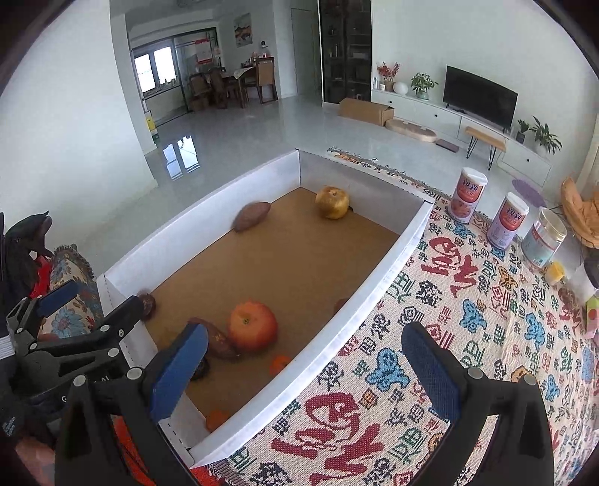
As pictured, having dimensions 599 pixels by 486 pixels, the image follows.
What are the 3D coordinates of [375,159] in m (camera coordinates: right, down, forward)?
(0.607, -0.820, 1.747)

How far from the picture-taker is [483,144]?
1.691 metres

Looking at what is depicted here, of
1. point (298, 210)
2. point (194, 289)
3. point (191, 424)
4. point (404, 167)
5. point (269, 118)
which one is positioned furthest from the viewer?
point (269, 118)

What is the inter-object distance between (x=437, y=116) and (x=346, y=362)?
9.272 ft

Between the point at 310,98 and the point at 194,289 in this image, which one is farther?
the point at 310,98

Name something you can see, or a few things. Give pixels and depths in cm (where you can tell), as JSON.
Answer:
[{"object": "glossy tiled floor", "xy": [240, 146], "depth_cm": 205.6}, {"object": "dark glass-door display cabinet", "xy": [344, 52]}, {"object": "dining table", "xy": [240, 77], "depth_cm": 292.9}, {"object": "long white cabinet", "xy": [446, 112], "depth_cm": 183.1}, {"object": "flat television", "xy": [480, 96]}]

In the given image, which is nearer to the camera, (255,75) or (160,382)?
(160,382)

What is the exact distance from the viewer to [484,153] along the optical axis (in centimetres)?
174.7

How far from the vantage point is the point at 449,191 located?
4.738 ft

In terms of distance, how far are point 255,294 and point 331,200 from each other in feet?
0.706

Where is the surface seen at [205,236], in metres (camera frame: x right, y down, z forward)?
(-0.179, -0.038, 0.397)

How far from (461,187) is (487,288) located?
0.717ft

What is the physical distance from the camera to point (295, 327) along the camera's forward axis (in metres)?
0.307

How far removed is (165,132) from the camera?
294.0 cm

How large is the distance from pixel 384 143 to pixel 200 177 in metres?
1.729

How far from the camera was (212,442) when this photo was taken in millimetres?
138

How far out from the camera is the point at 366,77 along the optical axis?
2211 millimetres

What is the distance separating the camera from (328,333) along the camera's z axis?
20.5 cm
